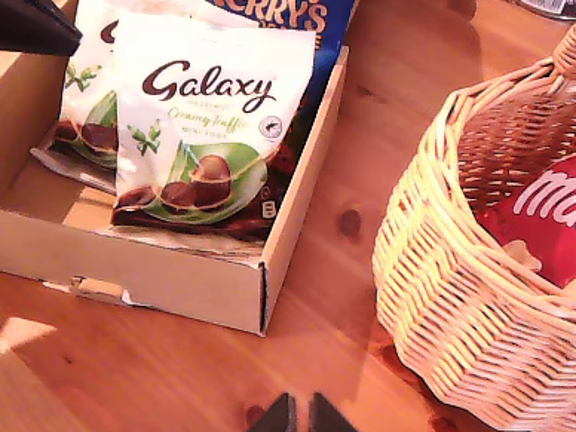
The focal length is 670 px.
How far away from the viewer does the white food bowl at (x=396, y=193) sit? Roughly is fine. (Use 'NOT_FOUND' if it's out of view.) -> NOT_FOUND
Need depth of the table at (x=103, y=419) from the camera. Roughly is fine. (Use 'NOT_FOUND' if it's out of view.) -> Looks like 344 millimetres.
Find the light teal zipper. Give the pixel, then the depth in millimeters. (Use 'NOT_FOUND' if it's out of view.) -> NOT_FOUND
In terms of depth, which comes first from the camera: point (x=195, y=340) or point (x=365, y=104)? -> It's point (x=195, y=340).
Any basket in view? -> Yes.
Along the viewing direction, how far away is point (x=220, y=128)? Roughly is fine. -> Depth: 406 millimetres.
